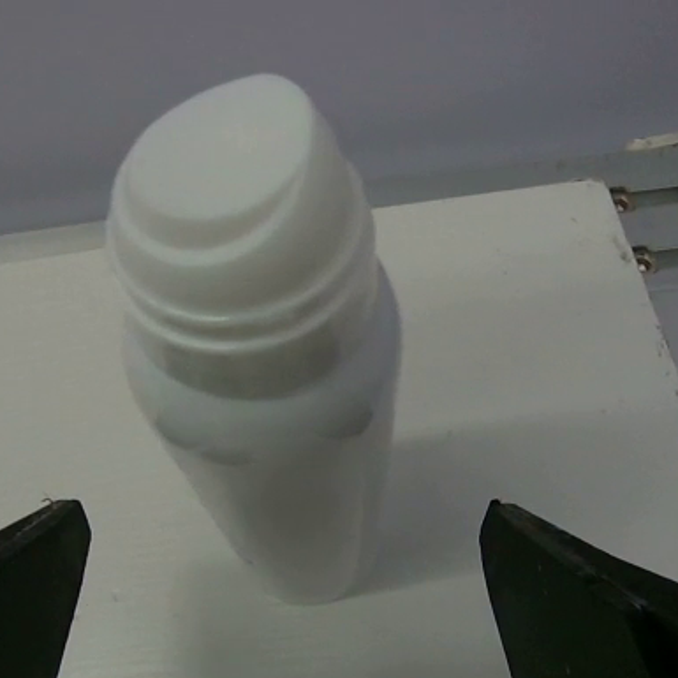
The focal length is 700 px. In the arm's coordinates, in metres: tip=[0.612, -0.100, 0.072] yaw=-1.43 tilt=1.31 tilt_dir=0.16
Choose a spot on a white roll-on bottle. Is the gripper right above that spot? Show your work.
White roll-on bottle: pixel (268, 388)
Going straight down, the gripper lands at: (279, 516)
Gap right in the image ≈ 0.004 m
Gap up in the image ≈ -0.003 m
Image right, in the arm's axes = (cos(yaw), sin(yaw)) = (cos(-1.43), sin(-1.43)) = (0.140, -0.990)
Image up, in the arm's axes = (-sin(yaw), cos(yaw)) = (0.990, 0.140)
Move = gap right × image right + gap up × image up = 0.004 × (0.140, -0.990) + (-0.003) × (0.990, 0.140) = (-0.002, -0.004) m
Goal = tip + move = (0.612, -0.100) + (-0.002, -0.004) = (0.610, -0.104) m
Length of the move = √((-0.002)² + (-0.004)²) = 0.004 m
Lined up (within 0.02 m)? 0.004 < 0.02, so yes
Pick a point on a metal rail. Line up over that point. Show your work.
Metal rail: pixel (670, 169)
Going straight down, the gripper lands at: (279, 516)
Gap right in the image ≈ 0.152 m
Gap up in the image ≈ 0.167 m
Image right, in the arm's axes = (cos(yaw), sin(yaw)) = (cos(-1.43), sin(-1.43)) = (0.140, -0.990)
Image up, in the arm's axes = (-sin(yaw), cos(yaw)) = (0.990, 0.140)
Move = gap right × image right + gap up × image up = 0.152 × (0.140, -0.990) + 0.167 × (0.990, 0.140) = (0.187, -0.127) m
Goal = tip + move = (0.612, -0.100) + (0.187, -0.127) = (0.799, -0.227) m
Length of the move = √(0.187² + (-0.127)²) = 0.226 m
Lined up before moving (within 0.02 m)? 0.226 ≥ 0.02, so no
